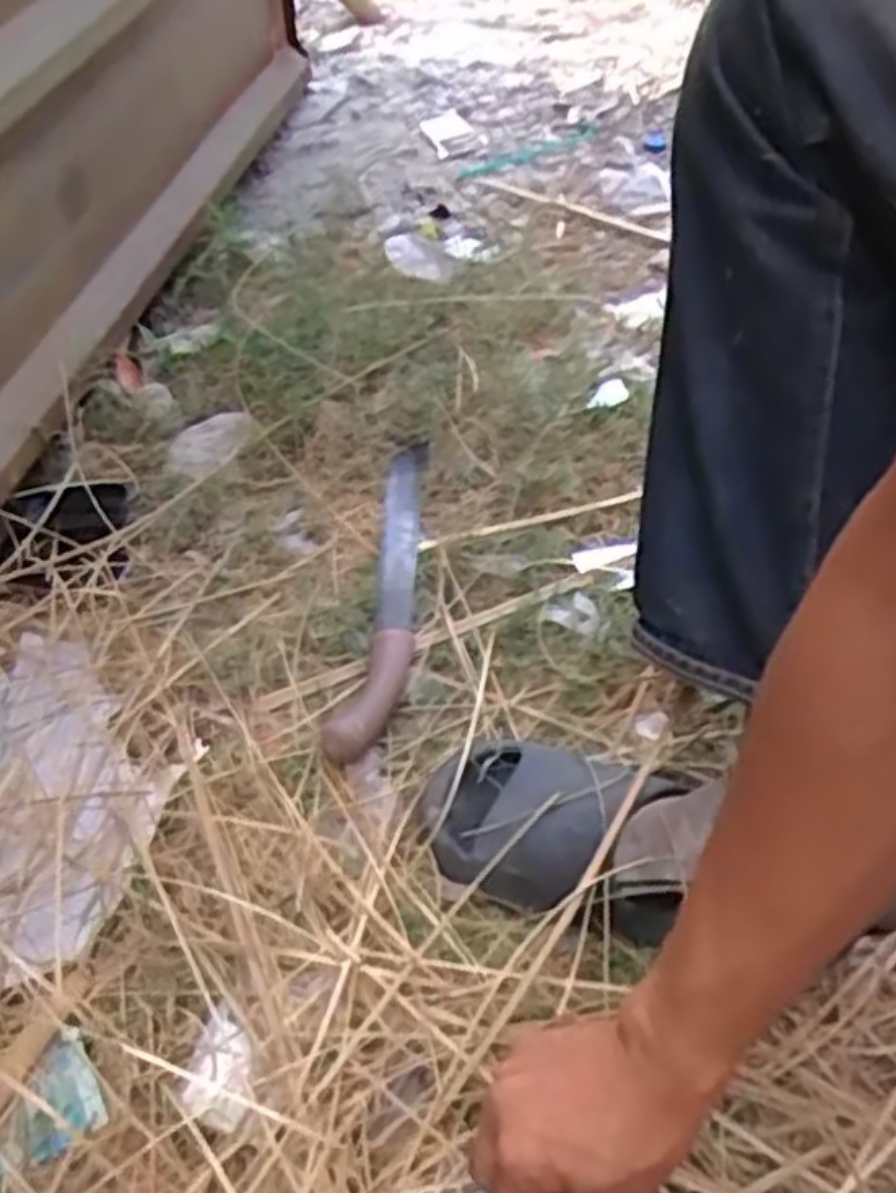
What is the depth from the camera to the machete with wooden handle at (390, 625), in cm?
86.2
